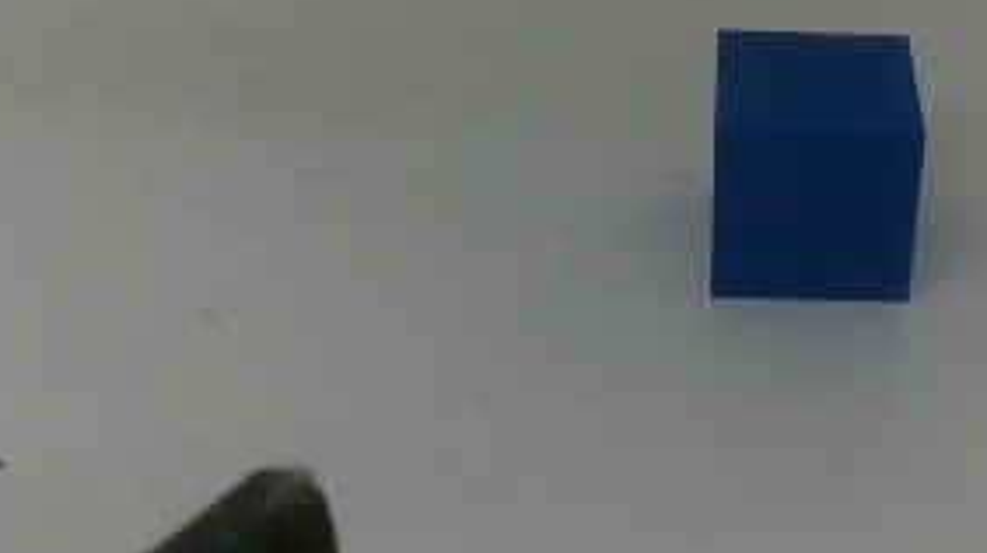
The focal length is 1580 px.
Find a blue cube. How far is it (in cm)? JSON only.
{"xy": [824, 134], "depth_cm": 37.4}
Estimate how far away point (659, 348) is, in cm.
38.5
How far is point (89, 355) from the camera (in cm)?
37.5
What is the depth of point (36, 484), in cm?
33.9
